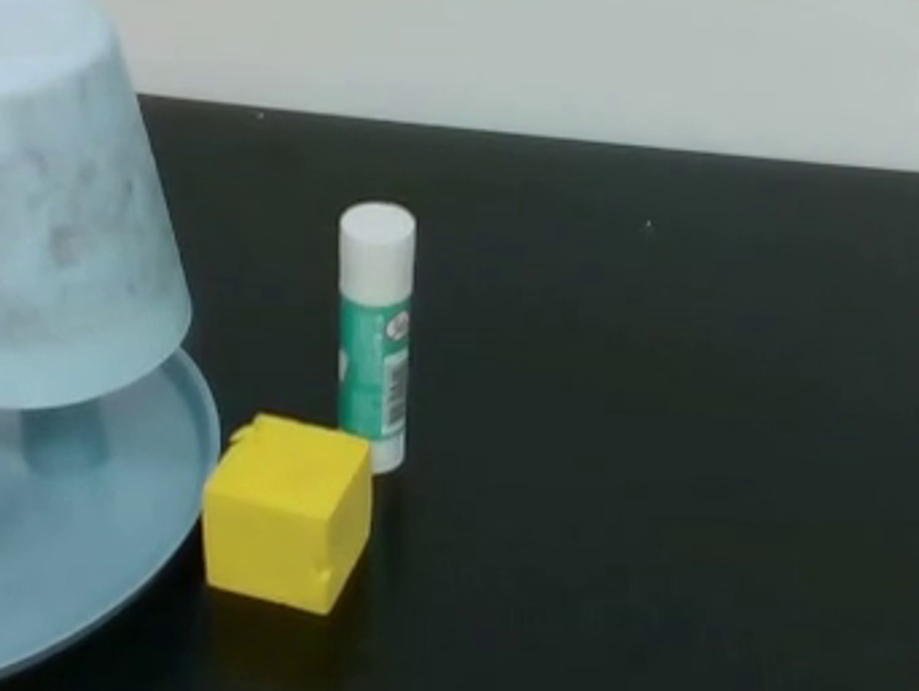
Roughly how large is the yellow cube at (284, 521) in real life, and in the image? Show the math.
Physical size ≈ 4.0 cm
Opposite edges: (265, 597), (309, 425)
Size in the image = √((309 - 265)² + (597 - 425)²) = 178 px
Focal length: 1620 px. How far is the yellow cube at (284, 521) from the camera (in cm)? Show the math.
Depth = focal length × physical size / size in the image = 1620 × 4.0 / 178 = 36.4 cm
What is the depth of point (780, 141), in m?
0.530
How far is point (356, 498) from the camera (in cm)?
36.2
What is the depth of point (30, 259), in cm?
32.1
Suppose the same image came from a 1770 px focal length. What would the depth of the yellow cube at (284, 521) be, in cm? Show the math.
Depth = focal length × physical size / size in the image = 1770 × 4.0 / 178 = 39.8 cm
